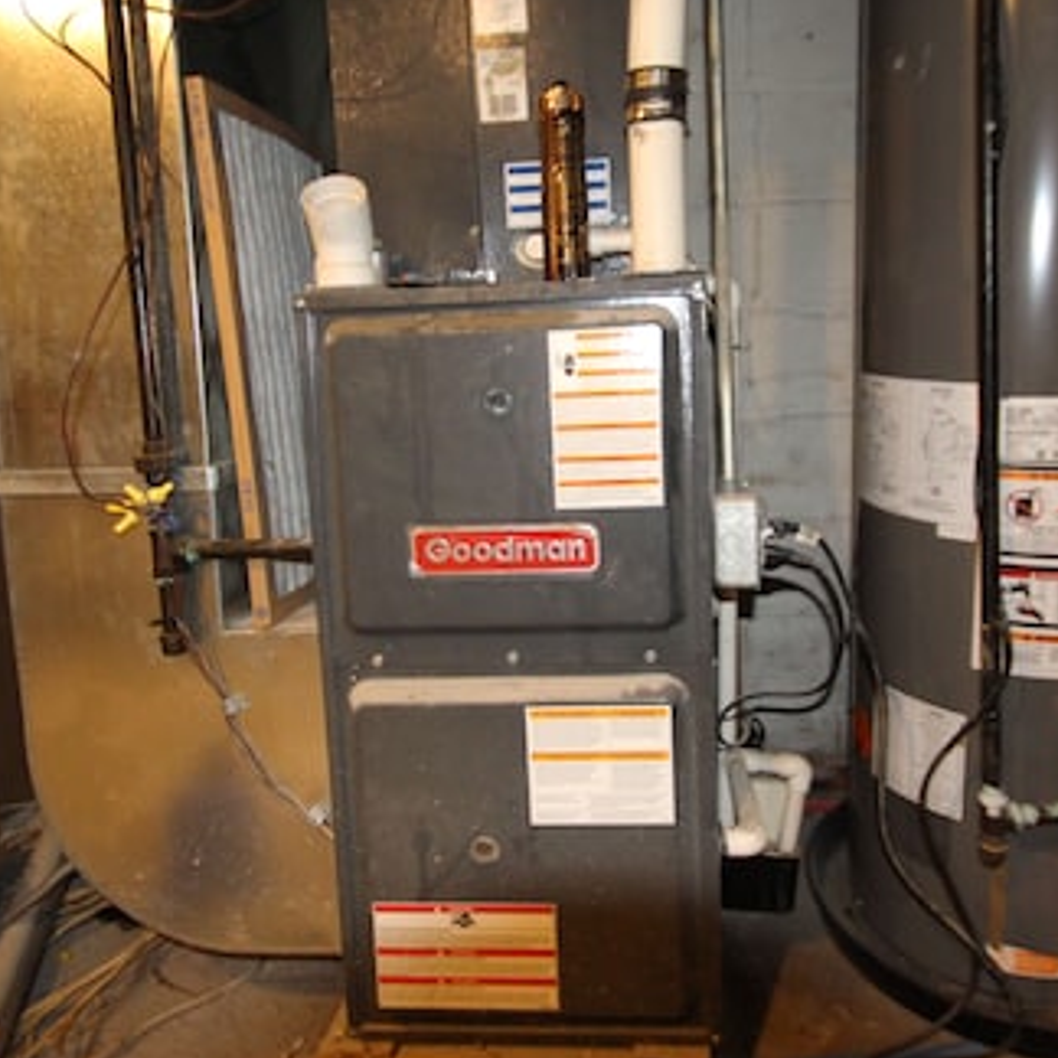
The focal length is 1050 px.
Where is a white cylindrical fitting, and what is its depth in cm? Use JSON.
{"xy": [657, 197], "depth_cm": 122.0}
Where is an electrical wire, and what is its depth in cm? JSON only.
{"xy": [249, 739], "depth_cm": 148.5}
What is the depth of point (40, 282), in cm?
141.9
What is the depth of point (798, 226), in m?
1.877
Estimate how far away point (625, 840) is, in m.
1.223
